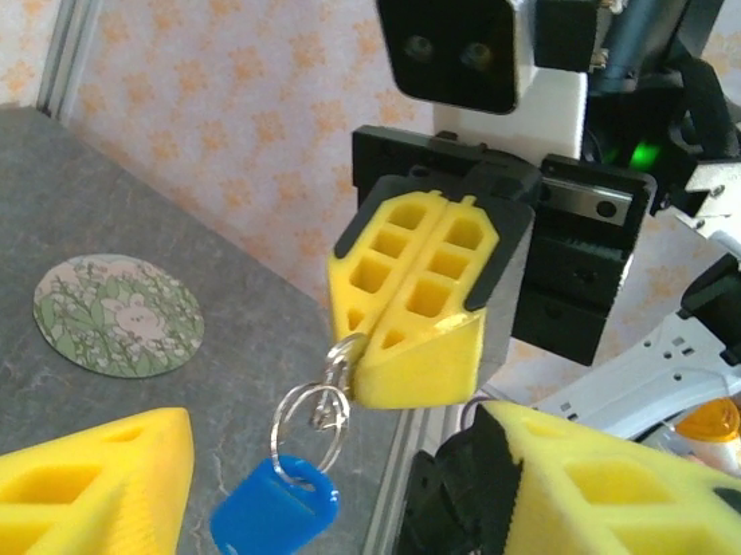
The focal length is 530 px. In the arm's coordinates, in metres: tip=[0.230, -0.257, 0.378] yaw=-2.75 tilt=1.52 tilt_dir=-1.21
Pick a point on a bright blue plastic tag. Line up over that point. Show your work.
Bright blue plastic tag: at (277, 511)
Spot straight below the gripper: (237, 549)
Error right in the image: about 0.006 m
Error up in the image: about 0.007 m
Image right, in the arm's axes = (cos(yaw), sin(yaw)) = (cos(-2.75), sin(-2.75)) = (-0.924, -0.382)
Image up, in the arm's axes = (-sin(yaw), cos(yaw)) = (0.382, -0.924)
Move = error right * image right + error up * image up = 0.006 * (-0.924, -0.382) + 0.007 * (0.382, -0.924) = (-0.003, -0.009) m
Goal = tip + move = (0.230, -0.257) + (-0.003, -0.009) = (0.227, -0.266) m
Length of the move = sqrt((-0.003)^2 + (-0.009)^2) = 0.009 m
Lined up before the move (within 0.02 m)? 0.009 < 0.02, so yes
